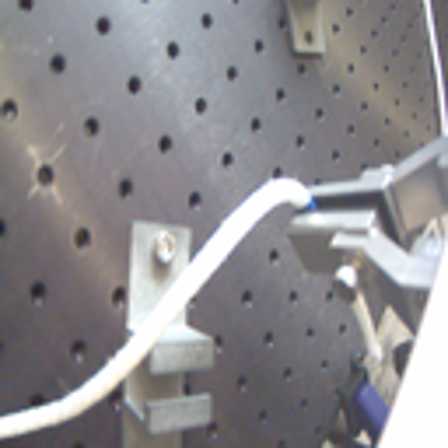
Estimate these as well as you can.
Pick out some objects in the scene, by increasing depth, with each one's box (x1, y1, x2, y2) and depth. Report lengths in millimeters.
- silver metal bracket: [122, 224, 214, 448], 131 mm
- silver metal bracket: [287, 0, 326, 56], 216 mm
- blue plastic part: [354, 382, 388, 441], 233 mm

